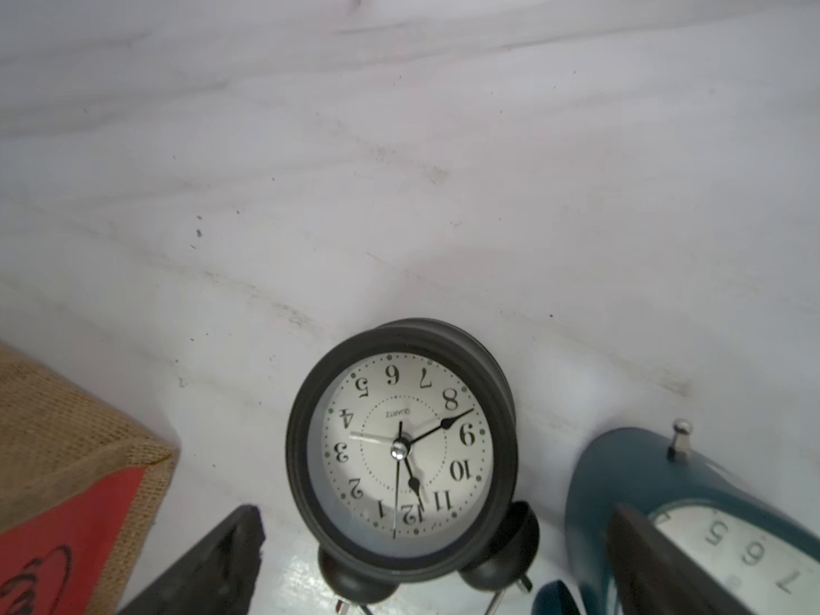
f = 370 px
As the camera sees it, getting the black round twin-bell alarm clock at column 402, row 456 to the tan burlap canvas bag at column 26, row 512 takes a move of 135 mm to the left, 21 mm down and 5 mm forward.
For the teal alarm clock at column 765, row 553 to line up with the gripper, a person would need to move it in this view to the left.
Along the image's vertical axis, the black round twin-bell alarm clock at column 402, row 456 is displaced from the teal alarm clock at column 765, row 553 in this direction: up.
